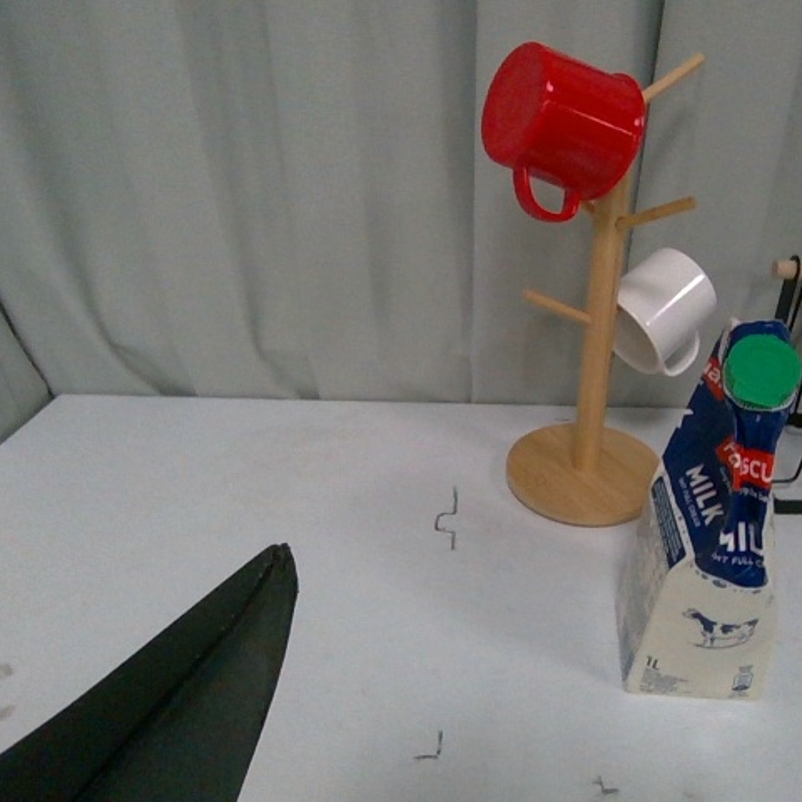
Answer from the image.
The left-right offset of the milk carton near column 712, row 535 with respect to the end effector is 9.0 cm to the right.
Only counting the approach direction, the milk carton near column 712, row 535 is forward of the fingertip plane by 15.7 cm.
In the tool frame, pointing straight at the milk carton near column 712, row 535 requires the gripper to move down.
